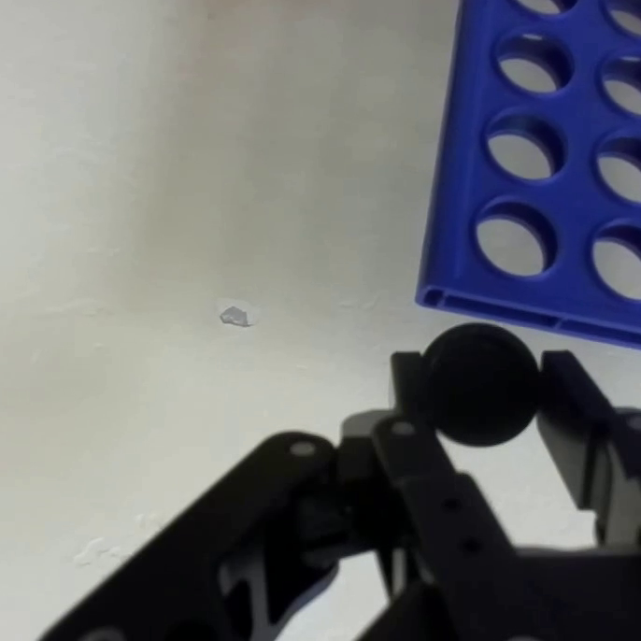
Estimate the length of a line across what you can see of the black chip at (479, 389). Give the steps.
Actual size ≈ 3.0 cm
Opposite edges: (477, 447), (483, 323)
Apparent size = sqrt((483 - 477)^2 + (447 - 323)^2) = 124 px
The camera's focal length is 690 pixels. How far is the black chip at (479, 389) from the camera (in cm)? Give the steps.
Depth = focal length * actual size / apparent size = 690 * 3.0 / 124 = 16.7 cm
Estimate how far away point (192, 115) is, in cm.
33.7
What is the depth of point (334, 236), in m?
0.332
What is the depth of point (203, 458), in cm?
29.4
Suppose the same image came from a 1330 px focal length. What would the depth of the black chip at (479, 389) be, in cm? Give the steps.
Depth = focal length * actual size / apparent size = 1330 * 3.0 / 124 = 32.2 cm
